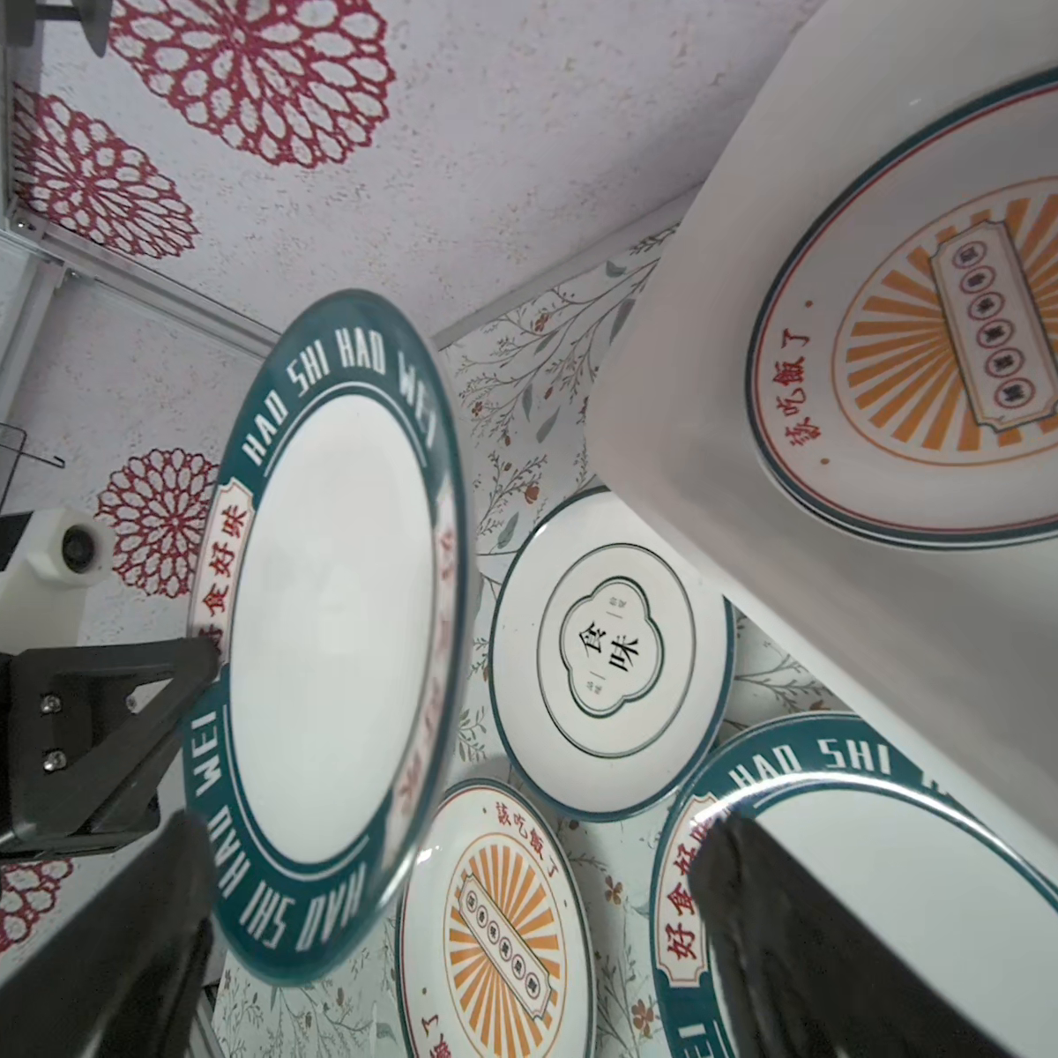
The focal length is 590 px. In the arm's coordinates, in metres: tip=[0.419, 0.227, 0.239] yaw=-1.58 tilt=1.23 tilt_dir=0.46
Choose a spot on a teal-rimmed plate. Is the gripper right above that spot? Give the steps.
Teal-rimmed plate: pixel (338, 641)
Going straight down, the gripper lands at: (958, 880)
Offset right in the image ≈ -0.094 m
Offset up in the image ≈ 0.063 m
Image right, in the arm's axes = (cos(yaw), sin(yaw)) = (cos(-1.58), sin(-1.58)) = (-0.009, -1.000)
Image up, in the arm's axes = (-sin(yaw), cos(yaw)) = (1.000, -0.009)
Move = offset right * image right + offset up * image up = -0.094 * (-0.009, -1.000) + 0.063 * (1.000, -0.009) = (0.064, 0.093) m
Goal = tip + move = (0.419, 0.227) + (0.064, 0.093) = (0.483, 0.320) m
Length of the move = sqrt(0.064^2 + 0.093^2) = 0.113 m
Lined up (within 0.02 m)? 0.113 >= 0.02, so no
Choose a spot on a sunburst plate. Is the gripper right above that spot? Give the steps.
Sunburst plate: pixel (1020, 313)
Going straight down, the gripper lands at: (958, 880)
Offset right in the image ≈ 0.089 m
Offset up in the image ≈ 0.178 m
Image right, in the arm's axes = (cos(yaw), sin(yaw)) = (cos(-1.58), sin(-1.58)) = (-0.009, -1.000)
Image up, in the arm's axes = (-sin(yaw), cos(yaw)) = (1.000, -0.009)
Move = offset right * image right + offset up * image up = 0.089 * (-0.009, -1.000) + 0.178 * (1.000, -0.009) = (0.177, -0.091) m
Goal = tip + move = (0.419, 0.227) + (0.177, -0.091) = (0.596, 0.136) m
Length of the move = sqrt(0.177^2 + (-0.091)^2) = 0.199 m
Lined up (within 0.02 m)? 0.199 >= 0.02, so no
